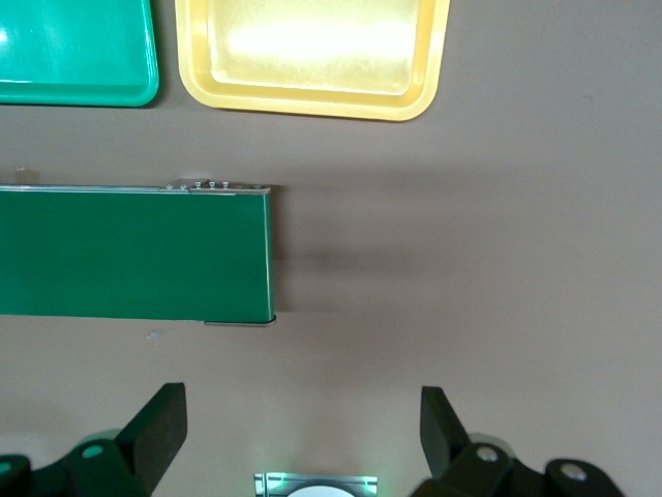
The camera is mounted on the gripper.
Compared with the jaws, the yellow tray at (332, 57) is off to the right.
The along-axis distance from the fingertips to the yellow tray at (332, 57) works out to 288 mm.
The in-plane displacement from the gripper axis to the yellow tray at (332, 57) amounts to 12 mm right and 232 mm up.
